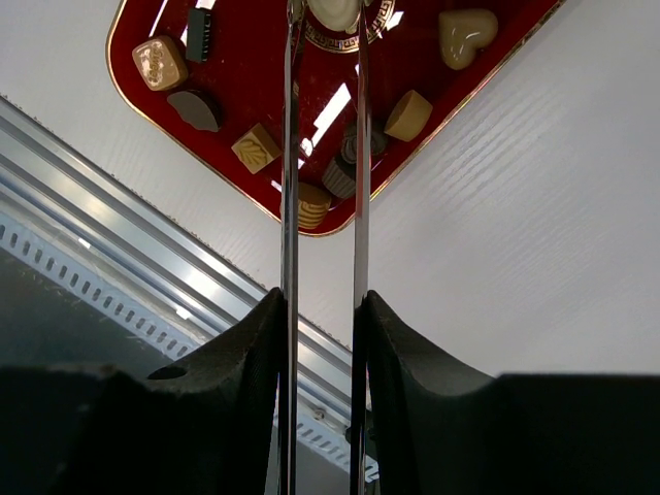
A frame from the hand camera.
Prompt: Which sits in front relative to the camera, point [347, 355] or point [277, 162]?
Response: point [277, 162]

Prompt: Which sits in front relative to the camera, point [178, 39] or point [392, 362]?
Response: point [392, 362]

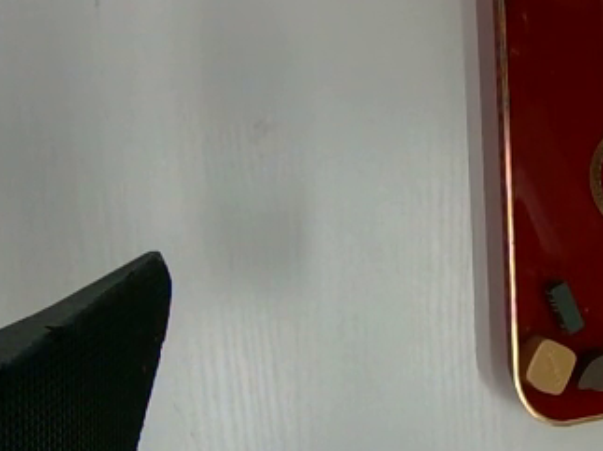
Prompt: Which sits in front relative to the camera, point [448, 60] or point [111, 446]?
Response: point [111, 446]

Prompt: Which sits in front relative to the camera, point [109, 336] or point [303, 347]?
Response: point [109, 336]

